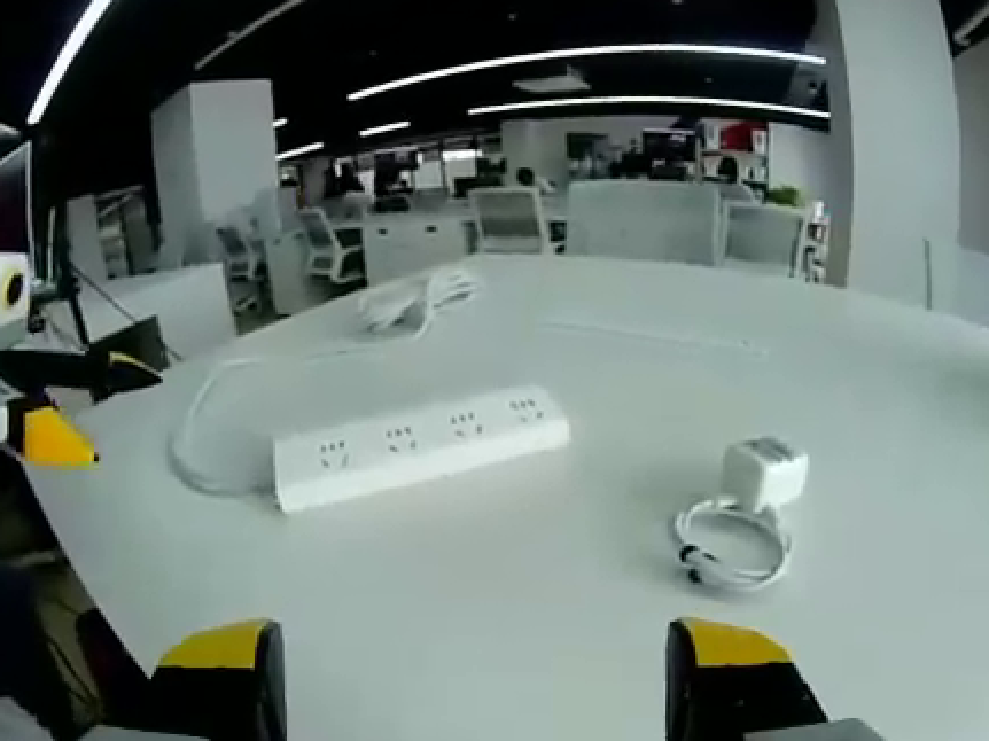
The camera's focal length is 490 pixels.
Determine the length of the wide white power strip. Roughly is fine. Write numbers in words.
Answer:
one hundred ninety-nine millimetres
